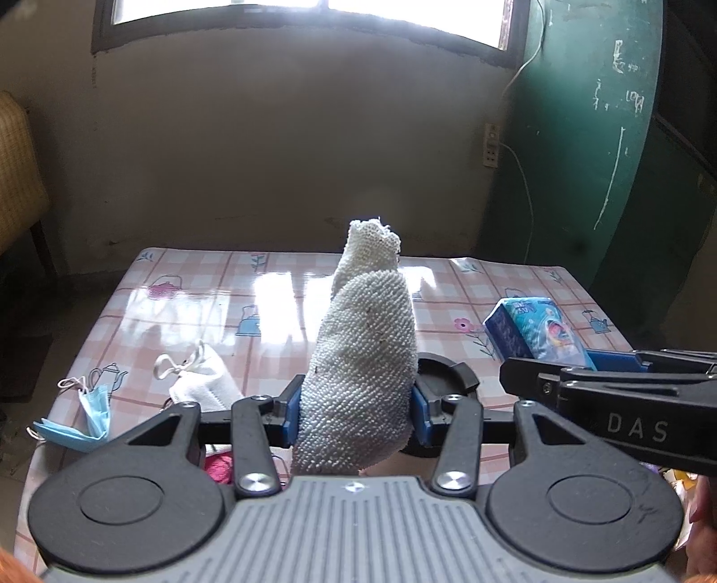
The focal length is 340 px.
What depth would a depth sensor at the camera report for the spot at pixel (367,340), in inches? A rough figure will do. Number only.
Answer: 5
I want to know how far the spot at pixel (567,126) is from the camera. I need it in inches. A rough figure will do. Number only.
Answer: 30
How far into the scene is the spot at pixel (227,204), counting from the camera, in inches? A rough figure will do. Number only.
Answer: 40
